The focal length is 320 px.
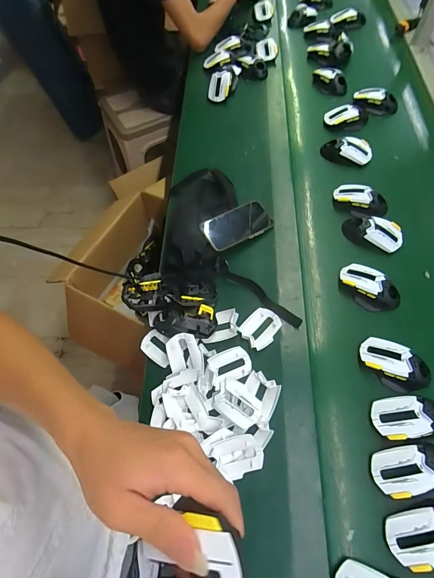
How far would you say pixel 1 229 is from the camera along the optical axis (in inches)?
64.82

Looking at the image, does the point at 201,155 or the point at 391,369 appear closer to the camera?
the point at 391,369

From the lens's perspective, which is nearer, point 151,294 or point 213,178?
point 151,294

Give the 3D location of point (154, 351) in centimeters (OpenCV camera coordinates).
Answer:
(-11.8, 11.9, 60.8)

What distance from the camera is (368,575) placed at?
1.404 feet

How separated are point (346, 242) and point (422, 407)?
342 mm

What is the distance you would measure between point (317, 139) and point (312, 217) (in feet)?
0.838

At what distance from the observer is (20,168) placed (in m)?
1.834

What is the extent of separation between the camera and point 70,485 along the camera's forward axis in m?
0.333

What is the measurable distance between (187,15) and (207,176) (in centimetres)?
60.2

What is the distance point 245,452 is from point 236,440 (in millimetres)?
24

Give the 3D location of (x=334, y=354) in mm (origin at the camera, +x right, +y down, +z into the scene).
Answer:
(215, 121, 590)

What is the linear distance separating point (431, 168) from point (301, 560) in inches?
35.15

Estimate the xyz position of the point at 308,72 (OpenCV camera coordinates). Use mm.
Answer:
(268, -636, 950)

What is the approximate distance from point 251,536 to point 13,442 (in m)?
0.349

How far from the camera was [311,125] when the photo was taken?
34.09 inches

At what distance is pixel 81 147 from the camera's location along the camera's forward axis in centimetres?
197.8

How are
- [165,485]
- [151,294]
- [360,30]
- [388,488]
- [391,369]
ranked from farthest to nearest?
1. [360,30]
2. [151,294]
3. [391,369]
4. [388,488]
5. [165,485]

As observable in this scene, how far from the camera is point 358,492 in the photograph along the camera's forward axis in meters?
0.487

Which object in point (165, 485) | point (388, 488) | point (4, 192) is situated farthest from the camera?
point (4, 192)

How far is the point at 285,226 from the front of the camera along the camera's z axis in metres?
0.730

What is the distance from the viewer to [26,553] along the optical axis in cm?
26.6

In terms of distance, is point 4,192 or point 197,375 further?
point 4,192
